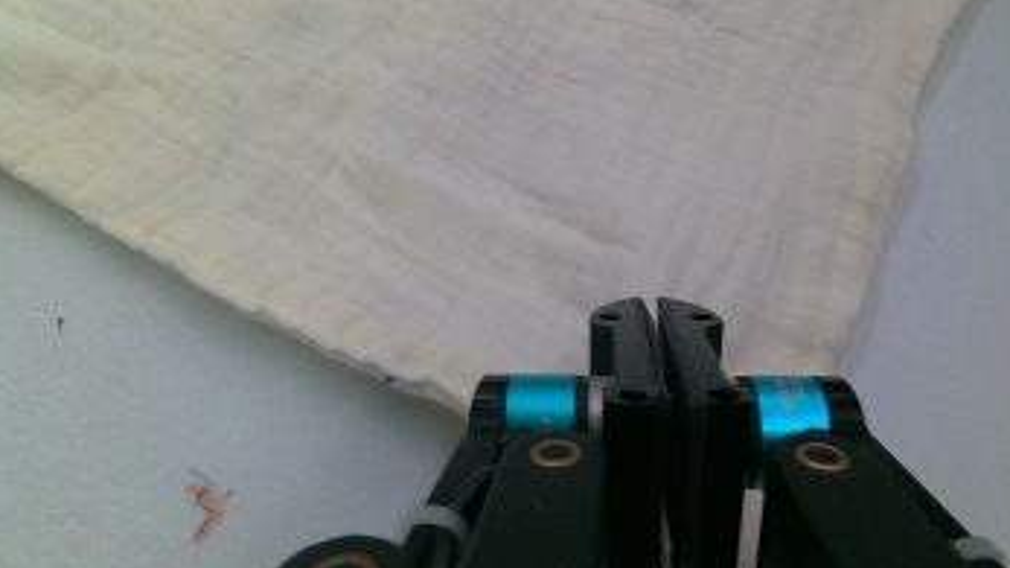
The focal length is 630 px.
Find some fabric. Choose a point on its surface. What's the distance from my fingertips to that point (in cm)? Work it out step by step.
Where the fingertips would meet: pixel (642, 365), depth ≈ 11.4 cm
Fabric: pixel (435, 158), depth ≈ 15.8 cm
Ahead = object depth - fingertip depth = 15.8 - 11.4 = 4.4 cm
Right of the fingertips ≈ -4.8 cm
Down from the fingertips ≈ -4.9 cm
Straight-line distance = √(ahead² + right² + down²) = √(4.4² + (-4.8)² + (-4.9)²) = 8.1 cm
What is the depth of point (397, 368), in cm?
12.9
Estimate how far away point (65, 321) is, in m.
0.129
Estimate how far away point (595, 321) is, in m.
0.098
